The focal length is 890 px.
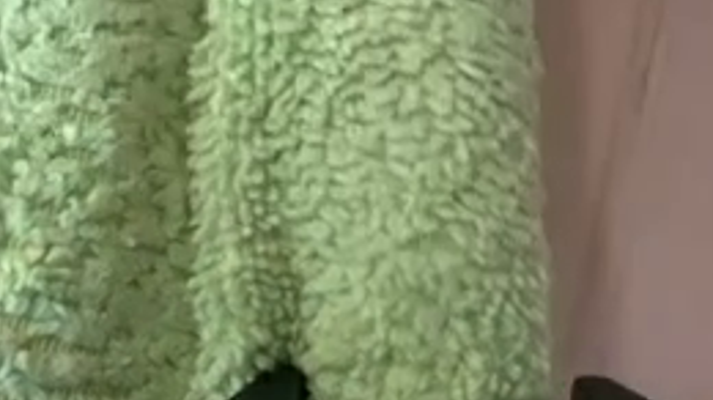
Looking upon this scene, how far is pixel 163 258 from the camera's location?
10.9 cm

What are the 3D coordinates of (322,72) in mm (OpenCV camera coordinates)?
(-4, -15, 104)

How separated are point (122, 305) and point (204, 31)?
0.115 ft

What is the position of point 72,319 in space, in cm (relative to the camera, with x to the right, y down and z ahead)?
(-3.3, 1.4, 10.3)

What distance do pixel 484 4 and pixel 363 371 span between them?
0.045 m

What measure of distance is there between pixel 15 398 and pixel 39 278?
0.014 metres

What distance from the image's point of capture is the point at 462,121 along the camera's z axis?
10.3 cm

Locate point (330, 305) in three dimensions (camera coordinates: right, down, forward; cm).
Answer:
(-0.3, 1.2, 10.2)

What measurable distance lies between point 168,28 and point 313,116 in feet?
0.073

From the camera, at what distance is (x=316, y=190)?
103 mm

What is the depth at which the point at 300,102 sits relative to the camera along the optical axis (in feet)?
0.343

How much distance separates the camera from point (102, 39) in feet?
0.351

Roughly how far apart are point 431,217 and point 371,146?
0.035 ft

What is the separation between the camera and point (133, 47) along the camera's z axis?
10.8 cm

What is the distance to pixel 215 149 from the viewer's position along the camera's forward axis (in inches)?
4.22

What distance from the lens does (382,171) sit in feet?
0.337

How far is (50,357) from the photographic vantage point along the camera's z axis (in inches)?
4.00
